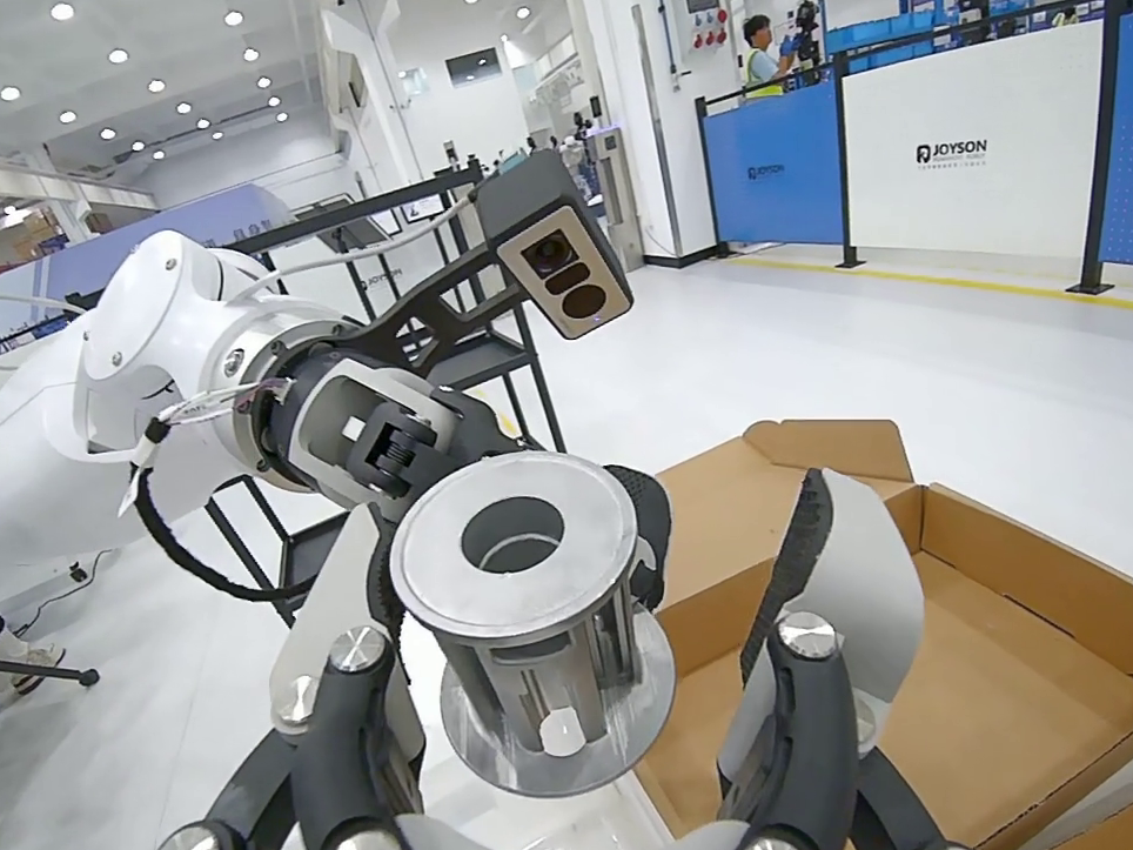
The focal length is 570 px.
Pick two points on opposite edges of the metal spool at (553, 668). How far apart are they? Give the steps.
Actual size ≈ 7.5 cm
Opposite edges: (484, 460), (594, 788)
Size in pixels = √((594 − 484)² + (788 − 460)²) = 346 px
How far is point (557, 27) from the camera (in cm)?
480.5
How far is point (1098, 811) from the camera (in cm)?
27.5
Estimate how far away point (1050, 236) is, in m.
2.319
